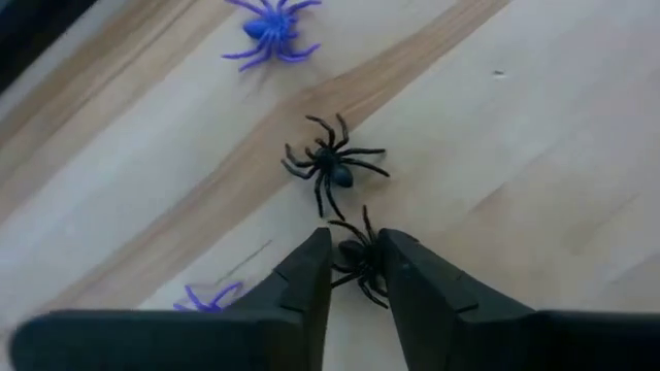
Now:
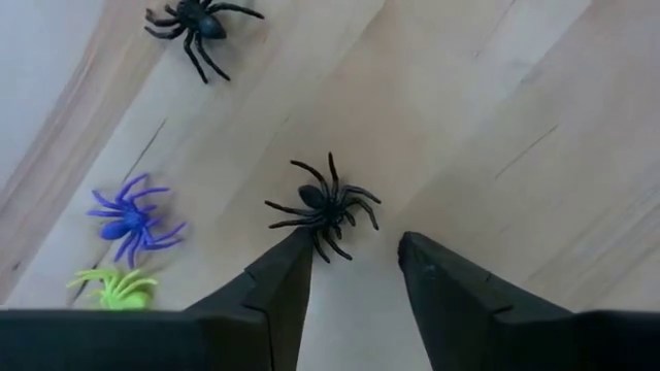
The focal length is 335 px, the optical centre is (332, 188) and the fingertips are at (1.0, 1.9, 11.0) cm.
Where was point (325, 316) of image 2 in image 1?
out of view
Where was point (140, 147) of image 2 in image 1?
[242, 258]
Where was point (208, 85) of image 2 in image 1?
[323, 218]
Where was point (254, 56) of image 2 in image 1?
[371, 204]
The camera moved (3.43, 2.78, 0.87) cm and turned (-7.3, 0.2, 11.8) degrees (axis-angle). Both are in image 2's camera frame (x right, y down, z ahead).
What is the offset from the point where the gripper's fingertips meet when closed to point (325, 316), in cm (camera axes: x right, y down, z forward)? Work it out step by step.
In image 1: out of view, so can't triangulate
Estimated depth ≈ 11.4 cm
Right of the camera = (x - centre x) · depth / focal length = (325 - 332) · 11.4 / 335 = -0.2 cm
Down from the camera = (y - centre y) · depth / focal length = (316 - 188) · 11.4 / 335 = 4.4 cm
Offset = (right, down, depth) - fingertips = (-0.2, 4.4, 11.4) - (1.0, 1.9, 11.0) = (-1.2, 2.5, 0.4) cm
Would the fingertips close on that exact spot? no
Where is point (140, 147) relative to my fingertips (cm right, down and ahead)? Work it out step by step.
In image 1: (242, 258)
Lens distortion: small
With the camera's turn undone = (242, 258) rotated by (7.3, -0.2, -11.8) degrees = (254, 231)
Disparity in x = 254 - 140 = 114 px
Pixels from centre = 254 - 332 = -78 px
Depth = (focal length · move right - pixels from centre · move ahead) / disparity = (335 · 3.43 - (-78) · 0.87) / 114 = (1149.05 - (-67.86)) / 114 = 1216.91 / 114 = 10.7 cm
Right of the camera = (x - centre x) · depth / focal length = (140 - 332) · 10.7 / 335 = -6.1 cm
Down from the camera = (y - centre y) · depth / focal length = (147 - 188) · 10.7 / 335 = -1.3 cm
Offset = (right, down, depth) - fingertips = (-6.1, -1.3, 10.7) - (1.0, 1.9, 11.0) = (-7.1, -3.2, -0.3) cm
Would the fingertips close on that exact spot? no
